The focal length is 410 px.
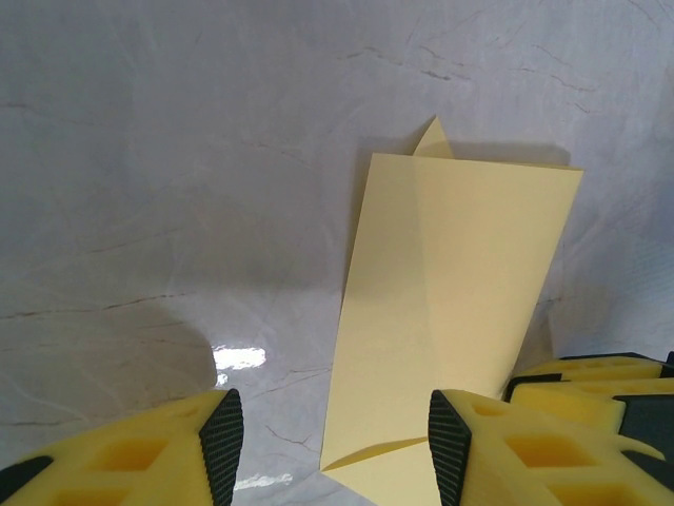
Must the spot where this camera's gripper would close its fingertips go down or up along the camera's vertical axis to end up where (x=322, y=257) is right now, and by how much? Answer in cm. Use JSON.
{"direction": "up", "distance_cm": 3.4}

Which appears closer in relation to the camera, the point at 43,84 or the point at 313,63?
the point at 43,84

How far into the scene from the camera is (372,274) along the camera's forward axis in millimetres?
114

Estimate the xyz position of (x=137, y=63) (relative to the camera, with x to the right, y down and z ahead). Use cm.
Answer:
(-3.2, -3.2, 6.8)

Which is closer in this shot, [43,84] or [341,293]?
[43,84]

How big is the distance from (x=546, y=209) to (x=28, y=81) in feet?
0.500

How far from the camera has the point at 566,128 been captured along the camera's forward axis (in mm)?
142

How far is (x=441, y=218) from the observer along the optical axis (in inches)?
4.80

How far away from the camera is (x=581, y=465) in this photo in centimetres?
6.0

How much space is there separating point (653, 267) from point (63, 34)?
0.287m

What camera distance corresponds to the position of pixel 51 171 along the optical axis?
0.067 metres

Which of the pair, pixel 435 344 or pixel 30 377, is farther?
pixel 435 344

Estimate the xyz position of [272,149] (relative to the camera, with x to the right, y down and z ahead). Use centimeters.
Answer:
(-1.2, -2.2, 8.6)

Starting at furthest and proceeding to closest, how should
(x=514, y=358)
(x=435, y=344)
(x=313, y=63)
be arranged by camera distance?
1. (x=514, y=358)
2. (x=435, y=344)
3. (x=313, y=63)

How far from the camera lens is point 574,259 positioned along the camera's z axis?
0.584ft

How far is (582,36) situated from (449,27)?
0.060m

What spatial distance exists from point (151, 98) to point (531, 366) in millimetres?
189

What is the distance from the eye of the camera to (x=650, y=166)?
18.9cm

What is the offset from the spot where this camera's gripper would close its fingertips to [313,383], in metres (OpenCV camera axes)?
(-0.006, 0.001, 0.023)

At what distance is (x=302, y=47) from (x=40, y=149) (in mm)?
51

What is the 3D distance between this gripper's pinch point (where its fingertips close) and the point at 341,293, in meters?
0.030

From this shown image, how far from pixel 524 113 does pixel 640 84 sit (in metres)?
0.072

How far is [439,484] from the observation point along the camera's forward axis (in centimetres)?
8.6

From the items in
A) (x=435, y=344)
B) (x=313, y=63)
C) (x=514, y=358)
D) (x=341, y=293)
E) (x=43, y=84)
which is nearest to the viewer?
(x=43, y=84)

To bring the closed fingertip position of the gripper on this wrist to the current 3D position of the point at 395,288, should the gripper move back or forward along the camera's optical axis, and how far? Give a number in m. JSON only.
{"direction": "forward", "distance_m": 0.028}

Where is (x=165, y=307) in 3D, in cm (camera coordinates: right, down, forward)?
(-3.4, 1.1, 8.5)

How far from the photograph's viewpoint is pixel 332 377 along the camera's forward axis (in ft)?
0.392
